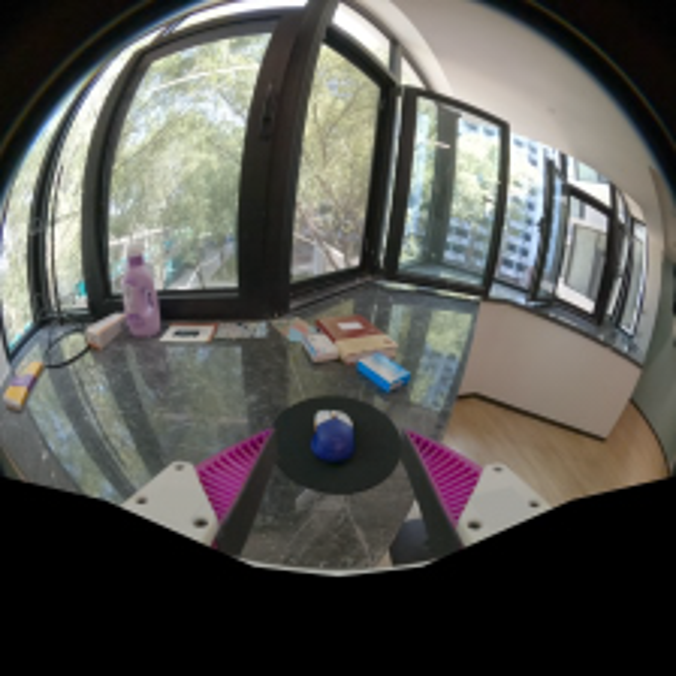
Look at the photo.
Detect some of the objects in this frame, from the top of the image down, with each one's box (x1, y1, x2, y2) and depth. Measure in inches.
- purple plastic bottle: [121, 241, 160, 338]; 22.0 in
- white card: [160, 326, 214, 344]; 26.2 in
- blue box: [356, 353, 410, 392]; 22.4 in
- black round mat: [275, 395, 401, 495]; 15.6 in
- blue and white ball: [311, 410, 353, 462]; 14.9 in

